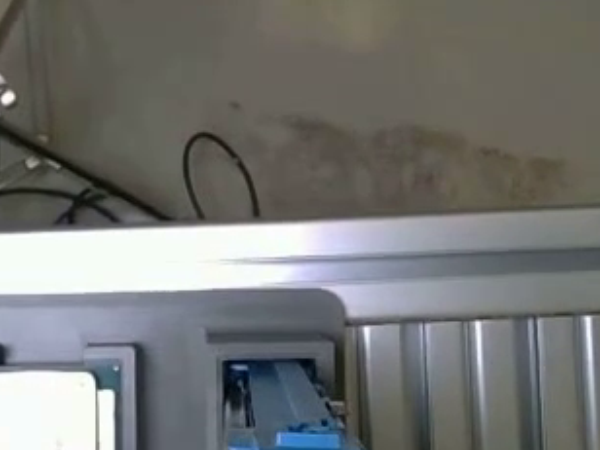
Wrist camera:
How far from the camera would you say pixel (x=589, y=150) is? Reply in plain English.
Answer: Along the camera's viewing axis, pixel (x=589, y=150) is 1177 millimetres out.
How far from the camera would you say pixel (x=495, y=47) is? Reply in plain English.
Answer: Along the camera's viewing axis, pixel (x=495, y=47) is 1174 millimetres out.
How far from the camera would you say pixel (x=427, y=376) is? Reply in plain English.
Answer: Along the camera's viewing axis, pixel (x=427, y=376) is 277 millimetres out.
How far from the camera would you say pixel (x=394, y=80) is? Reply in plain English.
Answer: Along the camera's viewing axis, pixel (x=394, y=80) is 1152 millimetres out.
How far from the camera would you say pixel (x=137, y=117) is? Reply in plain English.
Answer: Along the camera's viewing axis, pixel (x=137, y=117) is 1100 millimetres out.
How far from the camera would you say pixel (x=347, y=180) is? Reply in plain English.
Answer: Along the camera's viewing axis, pixel (x=347, y=180) is 1134 millimetres out.
